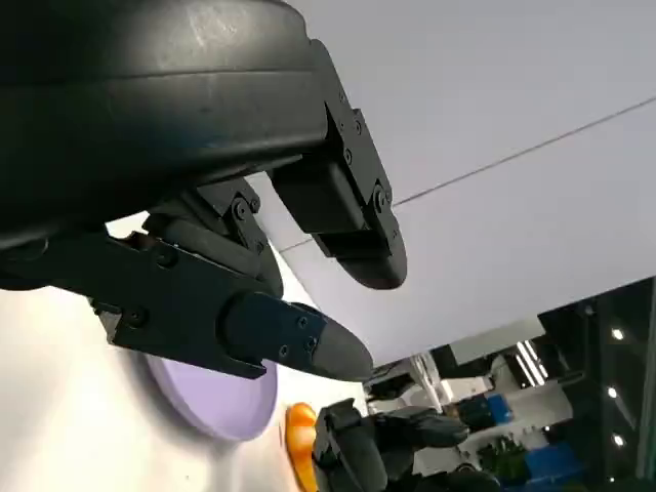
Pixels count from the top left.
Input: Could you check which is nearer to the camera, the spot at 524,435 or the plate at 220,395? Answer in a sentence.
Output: Between the plate at 220,395 and the spot at 524,435, the nearer to the camera turns out to be the plate at 220,395.
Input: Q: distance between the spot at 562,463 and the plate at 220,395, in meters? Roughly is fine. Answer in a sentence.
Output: The straight-line distance between the spot at 562,463 and the plate at 220,395 is 4.45 m.
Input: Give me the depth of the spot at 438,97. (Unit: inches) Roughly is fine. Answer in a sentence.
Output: The range from the camera to the spot at 438,97 is 22 in.
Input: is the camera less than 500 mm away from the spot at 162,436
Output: yes
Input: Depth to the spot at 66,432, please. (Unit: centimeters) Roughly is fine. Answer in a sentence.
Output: The estimated depth of the spot at 66,432 from the camera is 22 cm.
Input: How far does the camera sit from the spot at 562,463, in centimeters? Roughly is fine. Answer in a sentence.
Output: In this image, the depth of the spot at 562,463 is roughly 372 cm.
